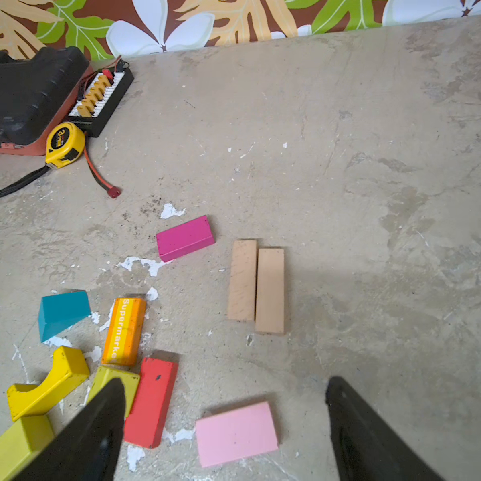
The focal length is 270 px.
> Poking the magenta block at column 186, row 237 so it drifts toward the teal block at column 65, row 309: right or left side, as the camera sees it?
Right.
> To slide the teal block at column 65, row 309 horizontally in the image until it touches the magenta block at column 186, row 237, which way does the teal block at column 65, row 309 move, left or right?
Right.
